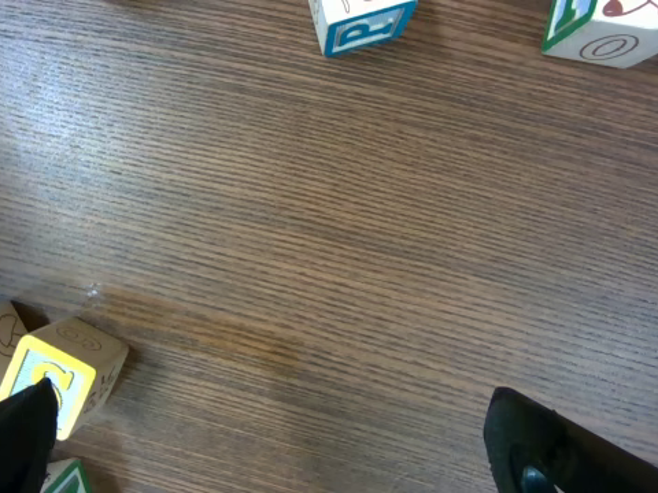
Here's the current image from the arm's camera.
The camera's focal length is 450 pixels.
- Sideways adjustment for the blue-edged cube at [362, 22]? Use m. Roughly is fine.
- Right 0.03 meters.
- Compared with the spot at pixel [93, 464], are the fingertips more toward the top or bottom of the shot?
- Top.
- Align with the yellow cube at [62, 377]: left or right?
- Left.
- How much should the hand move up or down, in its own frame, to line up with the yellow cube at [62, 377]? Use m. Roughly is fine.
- Down 0.03 meters.
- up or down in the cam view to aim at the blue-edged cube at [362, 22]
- Up.
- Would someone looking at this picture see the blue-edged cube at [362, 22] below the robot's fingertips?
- No.
